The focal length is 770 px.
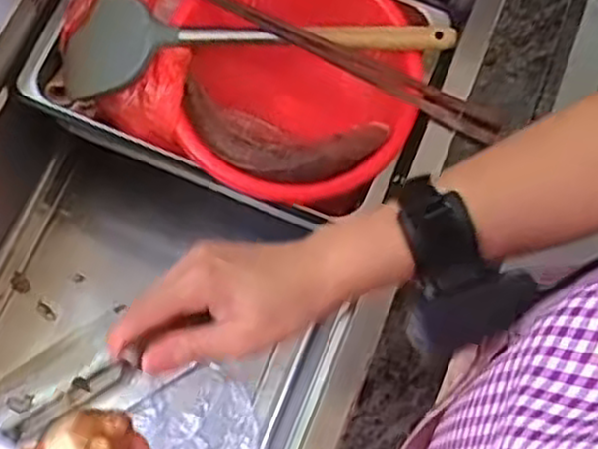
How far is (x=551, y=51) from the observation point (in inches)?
27.42

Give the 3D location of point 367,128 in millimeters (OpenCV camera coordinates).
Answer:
(57, -83, 684)

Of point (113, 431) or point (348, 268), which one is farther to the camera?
point (348, 268)

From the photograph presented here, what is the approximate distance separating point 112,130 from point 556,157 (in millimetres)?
397

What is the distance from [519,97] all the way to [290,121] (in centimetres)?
20.8

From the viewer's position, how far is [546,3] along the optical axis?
0.71 m

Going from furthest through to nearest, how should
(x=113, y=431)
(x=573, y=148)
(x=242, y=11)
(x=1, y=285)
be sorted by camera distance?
(x=1, y=285), (x=242, y=11), (x=573, y=148), (x=113, y=431)

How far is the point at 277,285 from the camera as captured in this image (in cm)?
42.4

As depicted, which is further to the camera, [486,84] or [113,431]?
[486,84]

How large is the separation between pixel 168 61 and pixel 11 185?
0.29 metres

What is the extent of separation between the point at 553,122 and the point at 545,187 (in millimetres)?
34

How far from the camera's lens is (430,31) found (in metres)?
0.69

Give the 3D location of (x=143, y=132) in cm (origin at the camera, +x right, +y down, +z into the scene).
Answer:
(-13.9, -8.1, 67.4)

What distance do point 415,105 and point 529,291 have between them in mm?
262

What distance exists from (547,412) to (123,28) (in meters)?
0.51

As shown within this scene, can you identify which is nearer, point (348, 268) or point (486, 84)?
point (348, 268)

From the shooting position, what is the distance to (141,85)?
667mm

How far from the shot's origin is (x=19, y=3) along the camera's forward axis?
0.66 m

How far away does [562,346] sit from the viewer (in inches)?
12.13

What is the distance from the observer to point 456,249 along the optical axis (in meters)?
0.43

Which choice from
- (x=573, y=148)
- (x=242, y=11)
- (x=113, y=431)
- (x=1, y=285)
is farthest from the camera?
(x=1, y=285)

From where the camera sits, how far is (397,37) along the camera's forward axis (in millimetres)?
692

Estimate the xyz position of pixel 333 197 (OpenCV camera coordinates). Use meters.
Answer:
(0.028, -0.022, 0.662)
